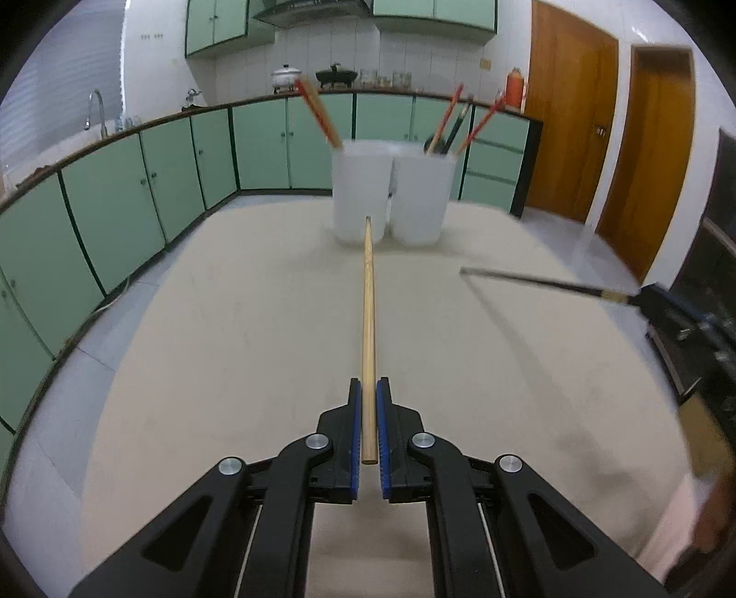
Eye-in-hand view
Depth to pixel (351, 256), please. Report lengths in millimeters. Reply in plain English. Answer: From where the picture was taken, pixel (351, 256) is about 332 millimeters away.
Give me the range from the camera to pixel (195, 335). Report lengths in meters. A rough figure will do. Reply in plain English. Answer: In camera coordinates, pixel (195, 335) has a depth of 0.23 meters.
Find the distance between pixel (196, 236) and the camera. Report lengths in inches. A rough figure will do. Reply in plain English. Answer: The camera is separated from pixel (196, 236) by 15 inches.
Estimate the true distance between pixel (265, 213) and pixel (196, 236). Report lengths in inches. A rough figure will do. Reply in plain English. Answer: The 3D distance between pixel (265, 213) and pixel (196, 236) comes to 5 inches.
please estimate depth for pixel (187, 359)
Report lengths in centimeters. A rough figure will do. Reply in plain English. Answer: Pixel (187, 359) is at a depth of 21 centimeters.
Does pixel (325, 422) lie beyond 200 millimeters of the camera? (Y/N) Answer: N
